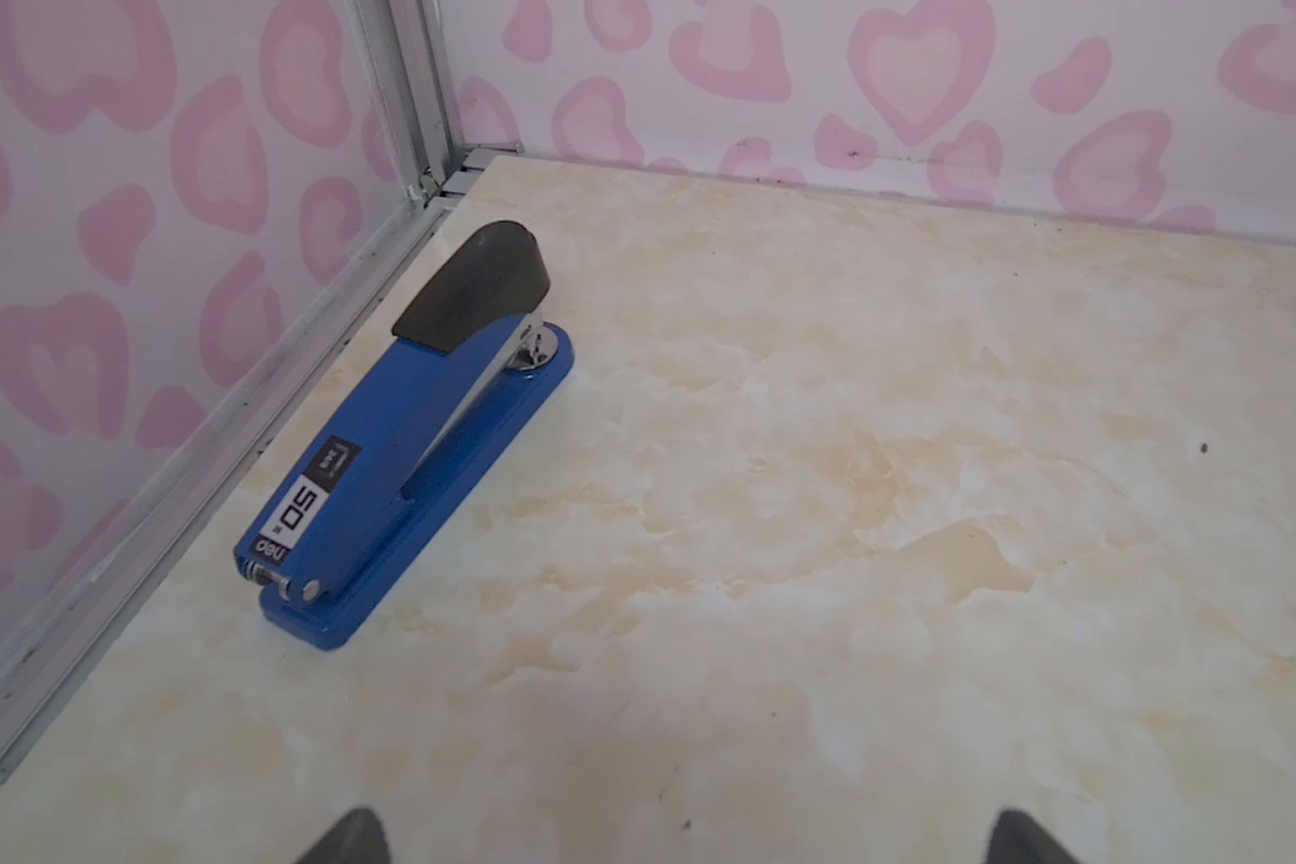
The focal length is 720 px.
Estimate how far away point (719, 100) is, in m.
0.427
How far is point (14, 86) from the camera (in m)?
0.256
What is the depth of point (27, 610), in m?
0.286
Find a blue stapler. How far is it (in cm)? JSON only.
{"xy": [473, 366], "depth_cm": 25.9}
